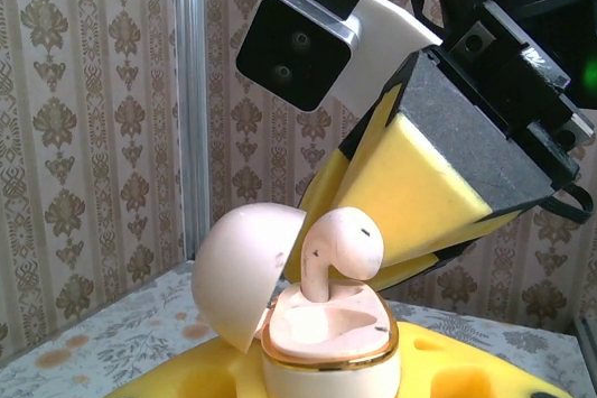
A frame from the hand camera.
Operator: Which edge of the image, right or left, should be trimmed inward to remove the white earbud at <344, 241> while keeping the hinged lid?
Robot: right
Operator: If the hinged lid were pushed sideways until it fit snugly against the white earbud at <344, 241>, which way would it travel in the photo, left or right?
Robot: right
